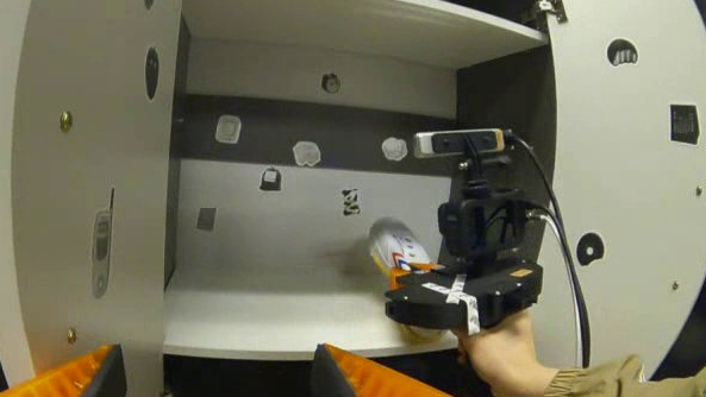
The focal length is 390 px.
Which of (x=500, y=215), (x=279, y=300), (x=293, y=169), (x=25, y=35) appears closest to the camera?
(x=25, y=35)

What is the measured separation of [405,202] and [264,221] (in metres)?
0.256

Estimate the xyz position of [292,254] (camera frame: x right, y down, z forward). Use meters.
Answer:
(-0.103, 0.112, 0.650)

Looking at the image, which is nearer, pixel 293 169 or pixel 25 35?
pixel 25 35

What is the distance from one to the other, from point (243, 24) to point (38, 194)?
49.0 cm

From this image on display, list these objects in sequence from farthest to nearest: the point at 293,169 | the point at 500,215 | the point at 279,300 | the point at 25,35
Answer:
the point at 293,169 > the point at 279,300 > the point at 500,215 > the point at 25,35

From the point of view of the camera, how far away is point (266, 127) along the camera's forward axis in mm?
598

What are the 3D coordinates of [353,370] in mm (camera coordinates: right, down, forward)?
(5, 70, 127)

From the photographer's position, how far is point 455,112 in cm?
69.8

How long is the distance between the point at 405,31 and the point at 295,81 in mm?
212

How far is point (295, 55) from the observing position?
0.594 meters

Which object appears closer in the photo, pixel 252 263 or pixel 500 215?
pixel 500 215

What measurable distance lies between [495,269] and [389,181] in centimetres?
35.2

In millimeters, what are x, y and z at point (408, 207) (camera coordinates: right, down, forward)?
(105, 19, 699)

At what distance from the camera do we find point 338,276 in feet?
2.156

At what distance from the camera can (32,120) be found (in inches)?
3.04

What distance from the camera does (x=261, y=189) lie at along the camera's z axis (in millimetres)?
614

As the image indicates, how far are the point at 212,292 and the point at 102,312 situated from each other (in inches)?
14.56

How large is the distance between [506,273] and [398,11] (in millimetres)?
348

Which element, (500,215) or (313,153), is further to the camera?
(313,153)

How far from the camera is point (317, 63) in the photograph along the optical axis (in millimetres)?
606

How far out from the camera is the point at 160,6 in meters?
0.211

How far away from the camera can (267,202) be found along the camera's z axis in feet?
2.036
